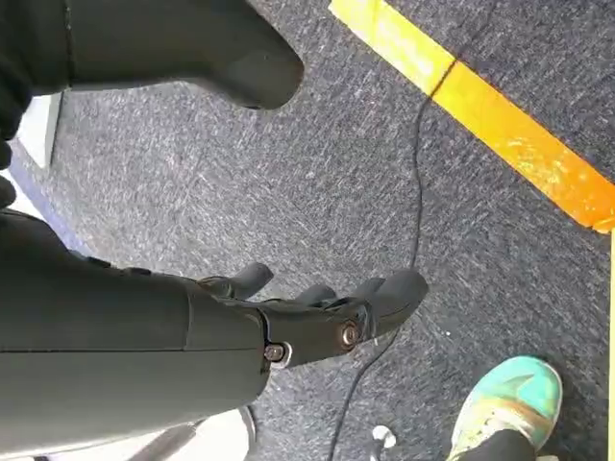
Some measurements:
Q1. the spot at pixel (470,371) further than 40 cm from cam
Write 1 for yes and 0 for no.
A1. 1

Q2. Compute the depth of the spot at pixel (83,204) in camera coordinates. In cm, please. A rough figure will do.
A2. around 122 cm

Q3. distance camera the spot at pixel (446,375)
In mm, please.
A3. around 706 mm

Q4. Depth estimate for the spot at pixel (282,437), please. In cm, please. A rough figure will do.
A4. around 102 cm

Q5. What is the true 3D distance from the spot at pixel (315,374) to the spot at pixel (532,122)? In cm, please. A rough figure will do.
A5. around 64 cm

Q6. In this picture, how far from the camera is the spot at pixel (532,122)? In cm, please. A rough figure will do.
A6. around 52 cm

